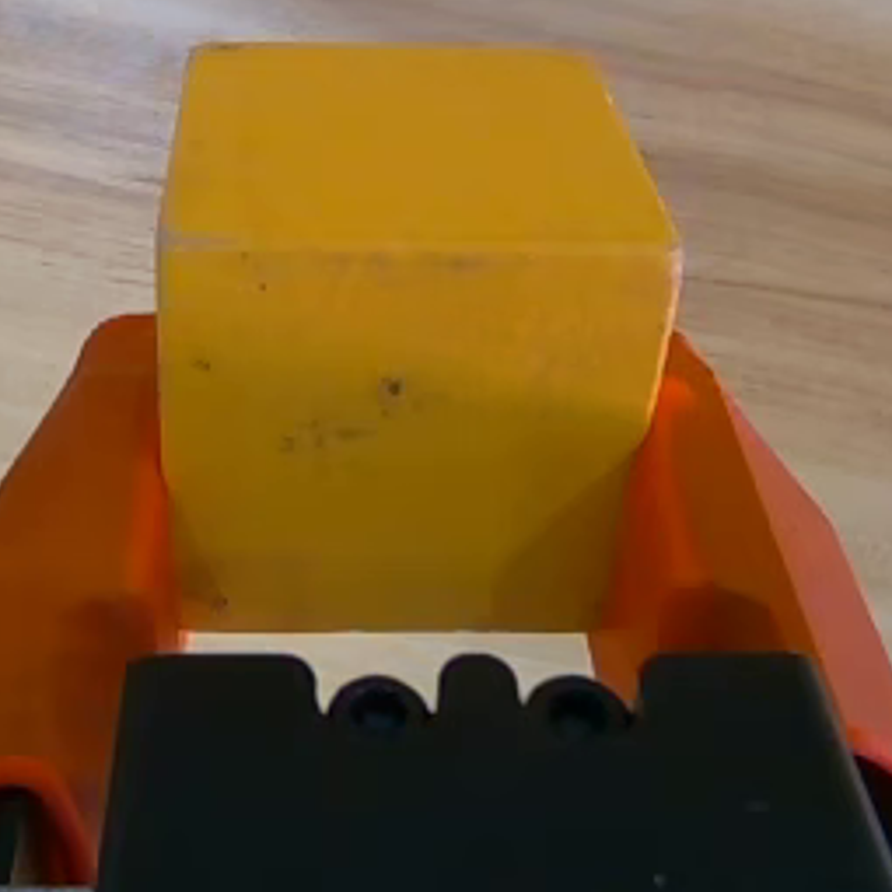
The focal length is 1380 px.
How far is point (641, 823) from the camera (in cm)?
7.2
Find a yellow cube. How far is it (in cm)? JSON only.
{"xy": [418, 250], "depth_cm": 10.6}
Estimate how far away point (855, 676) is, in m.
0.094
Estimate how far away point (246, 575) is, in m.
0.123
